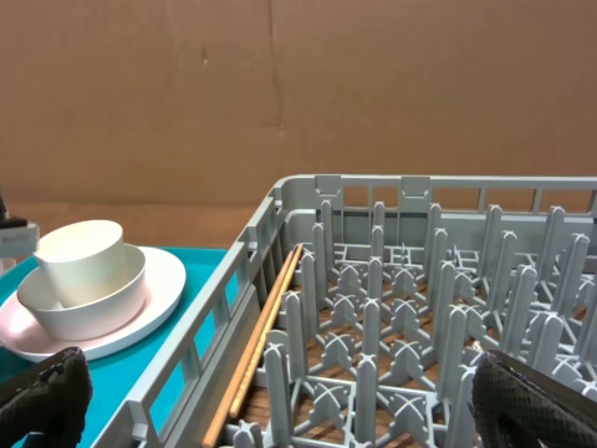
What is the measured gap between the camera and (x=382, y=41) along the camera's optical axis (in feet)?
1.707

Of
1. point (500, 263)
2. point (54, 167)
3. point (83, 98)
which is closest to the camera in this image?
point (500, 263)

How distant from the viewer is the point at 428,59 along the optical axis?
0.521 m

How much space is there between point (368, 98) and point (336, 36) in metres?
0.091

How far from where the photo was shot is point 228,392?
0.918 feet

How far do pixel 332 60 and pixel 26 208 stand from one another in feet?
1.963

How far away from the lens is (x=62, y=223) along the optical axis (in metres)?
0.643

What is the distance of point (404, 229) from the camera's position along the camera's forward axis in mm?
459

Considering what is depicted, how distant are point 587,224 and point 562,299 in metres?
0.114

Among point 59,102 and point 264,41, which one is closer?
point 264,41

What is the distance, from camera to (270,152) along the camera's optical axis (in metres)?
0.613

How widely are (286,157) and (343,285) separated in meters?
0.269

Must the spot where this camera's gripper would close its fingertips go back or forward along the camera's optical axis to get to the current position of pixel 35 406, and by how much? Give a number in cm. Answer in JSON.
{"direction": "back", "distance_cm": 2.2}

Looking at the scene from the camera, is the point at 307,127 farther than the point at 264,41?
Yes

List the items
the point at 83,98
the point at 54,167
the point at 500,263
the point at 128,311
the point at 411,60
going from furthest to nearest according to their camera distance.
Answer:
the point at 54,167
the point at 83,98
the point at 411,60
the point at 128,311
the point at 500,263

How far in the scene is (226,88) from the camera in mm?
581

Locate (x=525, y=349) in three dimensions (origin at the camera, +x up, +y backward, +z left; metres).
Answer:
(-0.095, -0.314, -0.173)

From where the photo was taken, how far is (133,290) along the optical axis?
0.374 meters

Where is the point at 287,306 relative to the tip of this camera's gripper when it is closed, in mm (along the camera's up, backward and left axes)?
(-24, -190, 3)

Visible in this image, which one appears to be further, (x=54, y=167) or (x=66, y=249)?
(x=54, y=167)

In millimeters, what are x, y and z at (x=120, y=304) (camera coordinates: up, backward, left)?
(-73, -362, 164)

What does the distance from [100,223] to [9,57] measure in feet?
1.452

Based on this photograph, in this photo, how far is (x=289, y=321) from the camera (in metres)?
0.290

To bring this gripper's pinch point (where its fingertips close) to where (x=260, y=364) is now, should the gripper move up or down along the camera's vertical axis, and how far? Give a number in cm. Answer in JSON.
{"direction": "down", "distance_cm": 7.8}

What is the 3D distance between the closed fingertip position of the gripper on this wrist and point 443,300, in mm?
247

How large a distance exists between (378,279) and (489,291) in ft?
0.328

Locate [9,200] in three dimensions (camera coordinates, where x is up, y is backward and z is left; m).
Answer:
(0.045, -0.752, 0.562)
